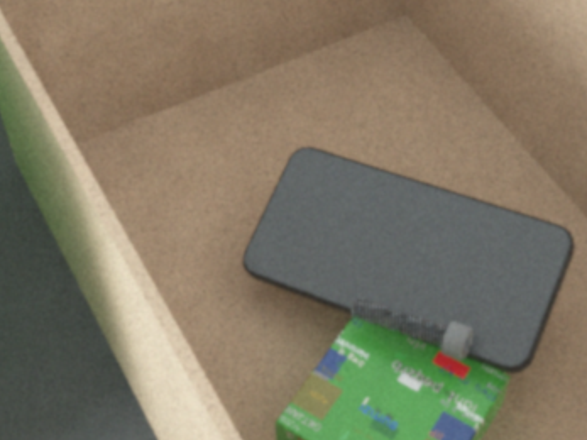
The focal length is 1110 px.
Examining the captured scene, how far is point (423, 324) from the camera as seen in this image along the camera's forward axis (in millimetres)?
503

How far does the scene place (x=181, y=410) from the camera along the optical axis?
404mm

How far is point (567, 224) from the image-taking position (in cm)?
59.5

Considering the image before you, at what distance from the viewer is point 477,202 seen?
529 millimetres

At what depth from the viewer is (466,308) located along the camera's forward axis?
1.678 ft

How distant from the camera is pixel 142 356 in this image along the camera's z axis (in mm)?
448

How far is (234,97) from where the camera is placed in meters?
0.66
